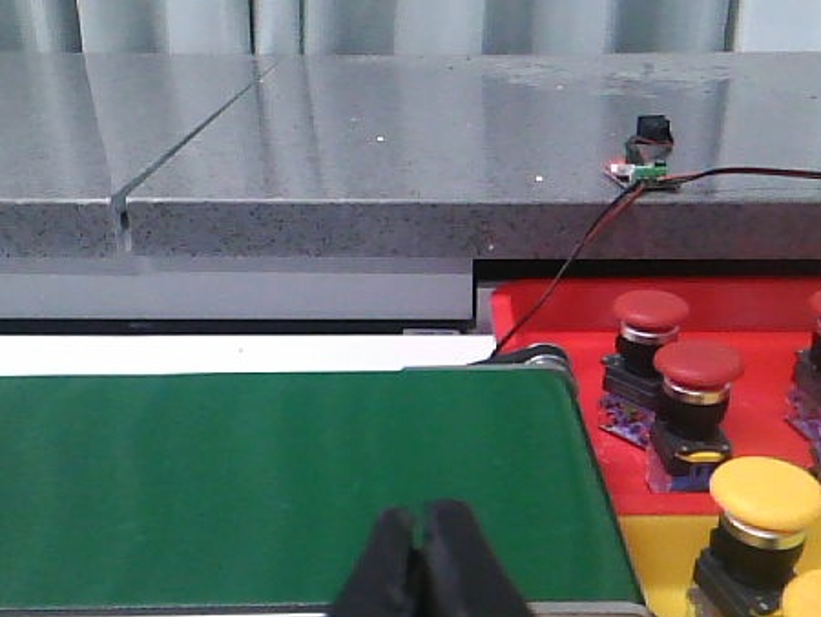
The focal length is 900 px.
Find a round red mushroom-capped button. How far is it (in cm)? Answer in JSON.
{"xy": [697, 364], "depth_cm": 39.6}
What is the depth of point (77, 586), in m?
0.284
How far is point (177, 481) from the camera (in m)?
0.333
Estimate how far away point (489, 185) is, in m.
0.591
